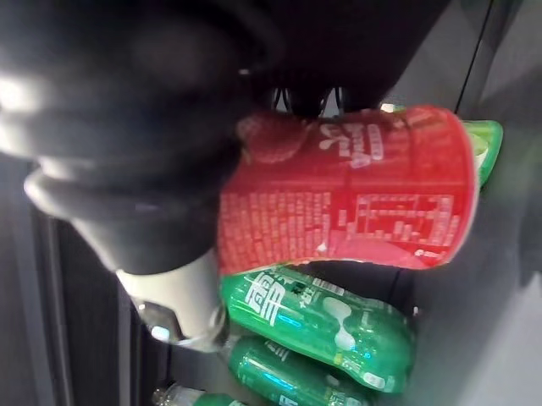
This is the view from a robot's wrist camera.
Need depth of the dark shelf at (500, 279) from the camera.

about 11.9cm

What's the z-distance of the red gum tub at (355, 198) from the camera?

about 7.5cm

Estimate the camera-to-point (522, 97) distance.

about 15.1cm

